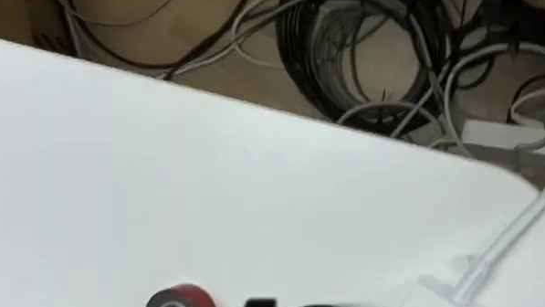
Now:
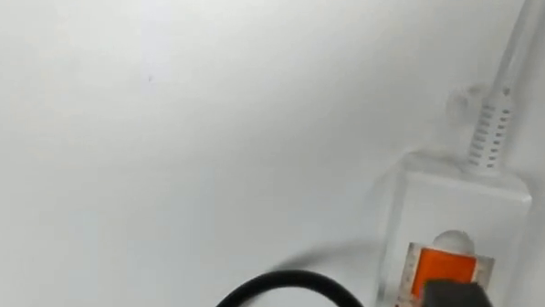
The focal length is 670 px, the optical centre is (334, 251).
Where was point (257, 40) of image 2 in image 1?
[369, 183]
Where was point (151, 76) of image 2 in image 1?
[307, 178]
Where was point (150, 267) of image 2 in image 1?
[260, 276]
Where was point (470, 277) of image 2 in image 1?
out of view
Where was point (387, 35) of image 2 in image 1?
[437, 208]
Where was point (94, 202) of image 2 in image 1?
[247, 229]
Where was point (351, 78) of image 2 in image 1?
[410, 222]
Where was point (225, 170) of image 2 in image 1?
[323, 241]
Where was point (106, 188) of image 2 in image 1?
[257, 224]
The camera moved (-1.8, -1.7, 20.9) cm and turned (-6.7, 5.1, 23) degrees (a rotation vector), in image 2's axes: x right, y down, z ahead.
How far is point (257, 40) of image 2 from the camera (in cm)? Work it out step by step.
In image 1: (369, 183)
Lens distortion: small
Without the rotation = (369, 183) rotated by (6.7, -5.1, -23) degrees = (265, 108)
Disparity in y = 108 - 40 = 68 px
Pixels from centre = 108 - 251 = -143 px
Depth = (focal length * move down - pixels from centre * move ahead) / disparity = (670 * (-1.7) - (-143) * 20.9) / 68 = (-1139 - (-2988.7)) / 68 = 1849.7 / 68 = 27.2 cm
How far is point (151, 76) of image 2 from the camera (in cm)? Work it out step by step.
In image 1: (307, 178)
Lens distortion: small
Without the rotation = (307, 178) rotated by (6.7, -5.1, -23) degrees = (204, 127)
Disparity in x = 204 - 151 = 53 px
Pixels from centre = 204 - 334 = -130 px
Depth = (focal length * move right - pixels from centre * move ahead) / disparity = (670 * (-1.8) - (-130) * 20.9) / 53 = (-1206 - (-2717)) / 53 = 1511 / 53 = 28.5 cm
